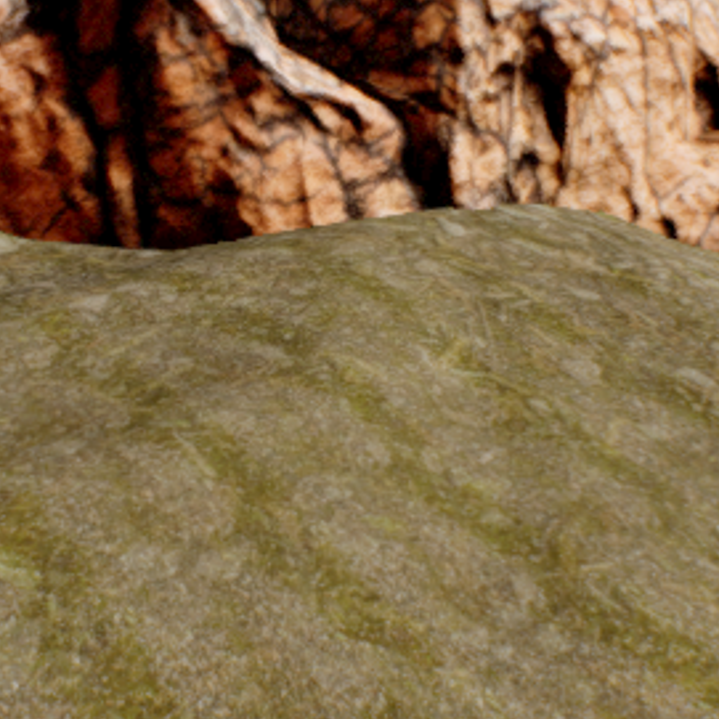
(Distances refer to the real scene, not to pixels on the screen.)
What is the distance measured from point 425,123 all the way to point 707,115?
14.3 metres

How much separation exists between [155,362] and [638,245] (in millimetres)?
14889

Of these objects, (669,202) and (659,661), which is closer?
(659,661)

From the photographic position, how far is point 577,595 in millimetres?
11947

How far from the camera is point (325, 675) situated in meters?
9.85

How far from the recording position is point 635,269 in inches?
869

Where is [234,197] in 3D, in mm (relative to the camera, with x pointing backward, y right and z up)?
(-23532, -3589, 4631)

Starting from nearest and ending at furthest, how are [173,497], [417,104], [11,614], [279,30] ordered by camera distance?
[11,614] < [173,497] < [417,104] < [279,30]

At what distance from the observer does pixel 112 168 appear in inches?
938

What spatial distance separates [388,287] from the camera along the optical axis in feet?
62.8

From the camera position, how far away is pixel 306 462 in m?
13.2

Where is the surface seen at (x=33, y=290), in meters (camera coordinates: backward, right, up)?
(-19.45, -7.81, 1.67)

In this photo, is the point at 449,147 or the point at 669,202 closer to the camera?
the point at 449,147

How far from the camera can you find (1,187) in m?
24.4

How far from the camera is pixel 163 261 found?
21.6 m

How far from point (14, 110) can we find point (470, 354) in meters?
15.8

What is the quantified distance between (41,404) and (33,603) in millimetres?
5000

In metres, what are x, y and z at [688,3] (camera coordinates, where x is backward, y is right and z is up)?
(-29.89, 11.22, 12.37)

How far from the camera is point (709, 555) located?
13537 millimetres

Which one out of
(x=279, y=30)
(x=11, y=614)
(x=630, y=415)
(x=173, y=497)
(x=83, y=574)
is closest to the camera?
(x=11, y=614)

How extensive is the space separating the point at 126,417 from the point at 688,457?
9847 millimetres

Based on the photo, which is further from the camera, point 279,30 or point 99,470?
point 279,30

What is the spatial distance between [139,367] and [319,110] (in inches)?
437
